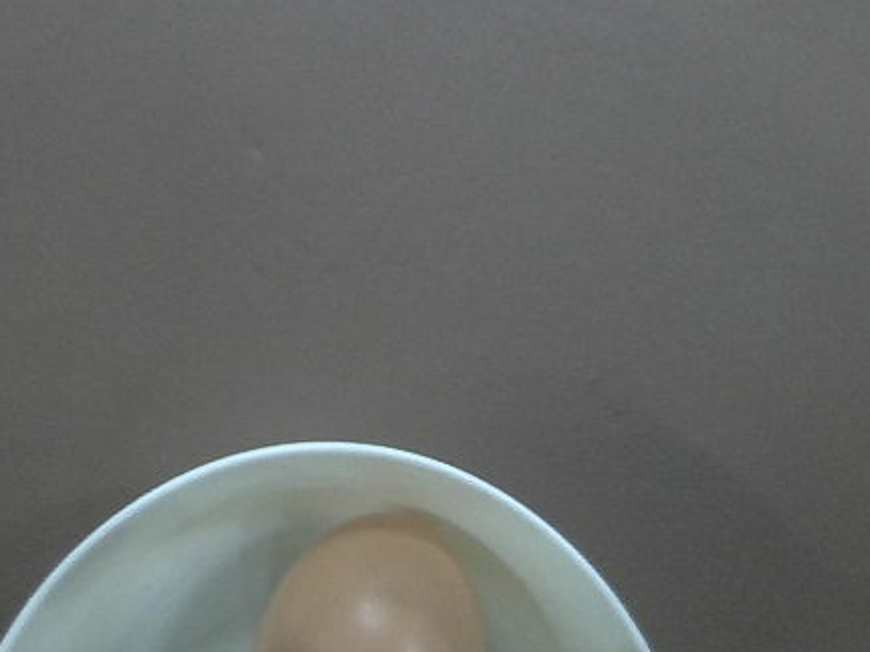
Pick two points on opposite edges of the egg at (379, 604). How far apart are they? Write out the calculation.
Real size ≈ 3.9 cm
Edge pixels: (269, 604), (479, 604)
Apparent size = 479 - 269 = 210 px
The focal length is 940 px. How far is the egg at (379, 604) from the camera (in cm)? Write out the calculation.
Distance from the camera = focal length · real size / apparent size = 940 · 3.9 / 210 = 17.5 cm
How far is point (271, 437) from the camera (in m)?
0.21
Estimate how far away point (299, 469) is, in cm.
16.8
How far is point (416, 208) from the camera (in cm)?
22.4
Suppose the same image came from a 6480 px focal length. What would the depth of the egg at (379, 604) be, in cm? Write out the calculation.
Distance from the camera = focal length · real size / apparent size = 6480 · 3.9 / 210 = 120.3 cm
